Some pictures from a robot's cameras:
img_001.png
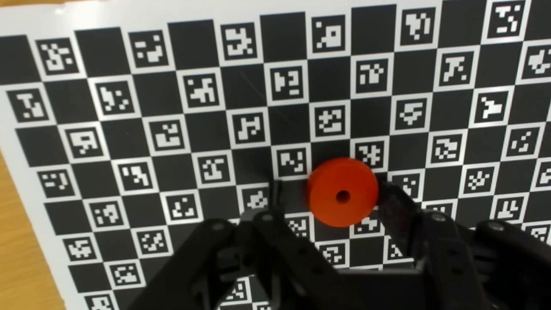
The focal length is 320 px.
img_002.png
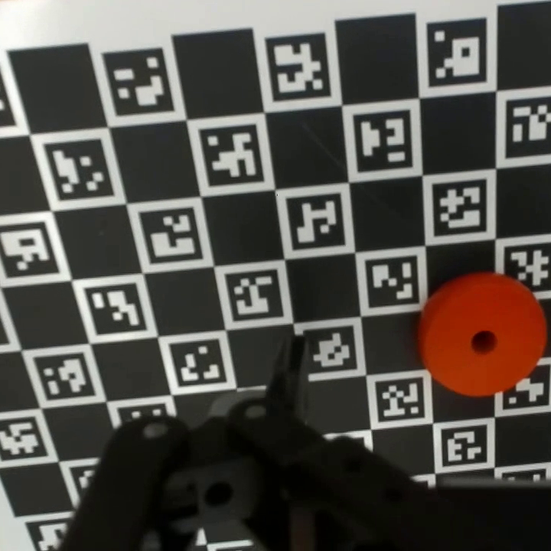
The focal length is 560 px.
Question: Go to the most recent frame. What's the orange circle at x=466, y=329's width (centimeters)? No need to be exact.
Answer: About 4 cm across.

